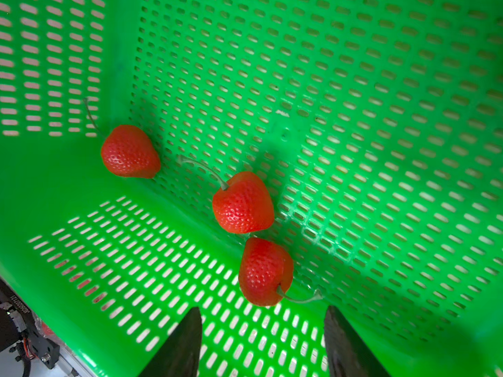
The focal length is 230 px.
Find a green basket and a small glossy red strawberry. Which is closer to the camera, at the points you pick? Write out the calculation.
Green basket: at (419, 154), depth ~ 13.1 cm
Small glossy red strawberry: at (267, 262), depth ~ 15.8 cm
Depths: 13.1 < 15.8
Answer: green basket
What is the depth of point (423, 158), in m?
0.130
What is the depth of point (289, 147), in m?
0.158
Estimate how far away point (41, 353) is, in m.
0.385
